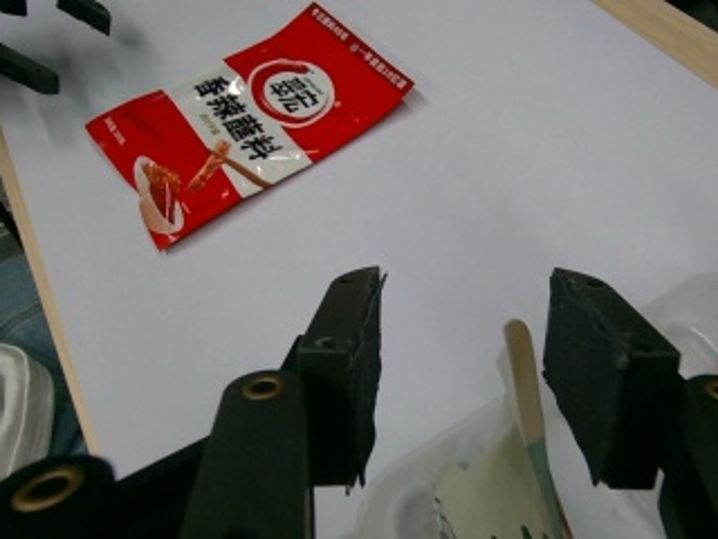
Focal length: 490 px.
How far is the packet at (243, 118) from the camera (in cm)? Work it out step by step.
True span ≈ 21.9 cm
Opposite edges: (131, 183), (368, 47)
Span in the image = √((368 - 131)² + (183 - 47)²) = 273 px
Depth = focal length · true span / span in the image = 490 · 21.9 / 273 = 39.3 cm
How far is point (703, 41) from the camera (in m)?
0.447
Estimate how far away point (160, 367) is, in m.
0.301
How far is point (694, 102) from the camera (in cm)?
38.1
